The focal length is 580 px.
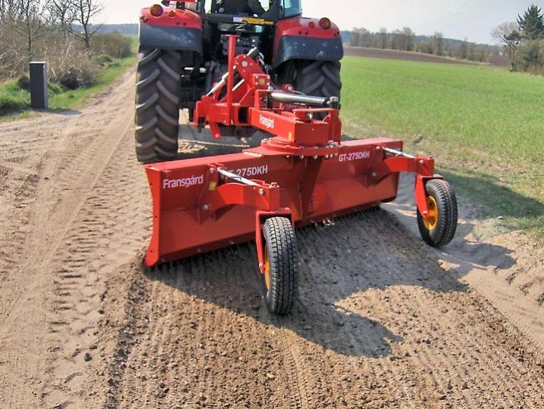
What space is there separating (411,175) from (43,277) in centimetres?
506

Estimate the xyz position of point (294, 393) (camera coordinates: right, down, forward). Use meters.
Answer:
(0.11, 0.96, 2.95)

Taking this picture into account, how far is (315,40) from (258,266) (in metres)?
3.18

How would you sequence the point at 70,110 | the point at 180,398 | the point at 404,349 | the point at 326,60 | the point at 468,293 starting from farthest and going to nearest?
the point at 70,110 → the point at 326,60 → the point at 468,293 → the point at 404,349 → the point at 180,398

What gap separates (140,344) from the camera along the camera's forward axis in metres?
3.26

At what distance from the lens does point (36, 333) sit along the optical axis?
3.24 meters

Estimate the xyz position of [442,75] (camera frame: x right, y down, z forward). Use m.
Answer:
(10.57, -7.96, 36.11)

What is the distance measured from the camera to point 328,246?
485cm

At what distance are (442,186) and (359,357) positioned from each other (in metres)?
2.05

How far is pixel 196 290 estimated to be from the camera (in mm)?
3954

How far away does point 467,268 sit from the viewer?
4.63 m

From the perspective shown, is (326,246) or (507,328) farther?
(326,246)

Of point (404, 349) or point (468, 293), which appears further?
point (468, 293)

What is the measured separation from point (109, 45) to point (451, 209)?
3128 centimetres

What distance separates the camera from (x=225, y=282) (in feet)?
13.4

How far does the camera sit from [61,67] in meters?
16.8

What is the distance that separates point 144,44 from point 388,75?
95.6 feet

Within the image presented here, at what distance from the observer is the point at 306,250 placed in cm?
472

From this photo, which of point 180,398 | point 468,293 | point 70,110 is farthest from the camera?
point 70,110

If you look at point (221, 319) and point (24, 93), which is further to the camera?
point (24, 93)

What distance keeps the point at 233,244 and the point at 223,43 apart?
2.99m

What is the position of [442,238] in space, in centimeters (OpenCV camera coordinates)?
(141, 28, 483)

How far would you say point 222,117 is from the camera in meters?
5.76
